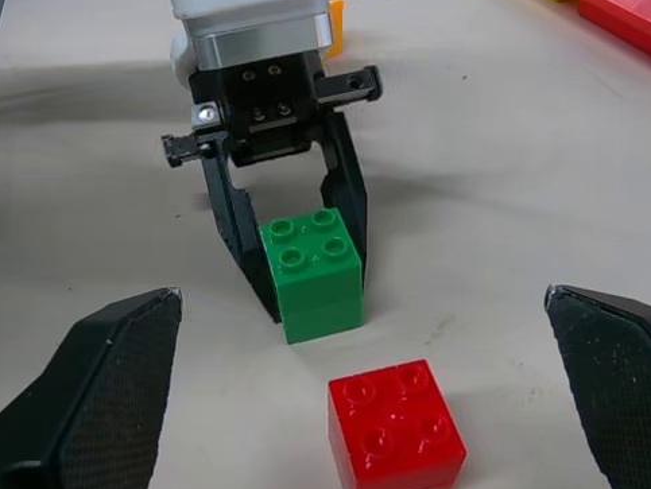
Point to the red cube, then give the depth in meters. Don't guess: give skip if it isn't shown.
(x=394, y=442), 0.147 m
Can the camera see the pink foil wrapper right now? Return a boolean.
False
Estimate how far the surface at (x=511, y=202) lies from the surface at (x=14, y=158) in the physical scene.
0.268 m
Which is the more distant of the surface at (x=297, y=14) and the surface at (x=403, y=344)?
The surface at (x=403, y=344)
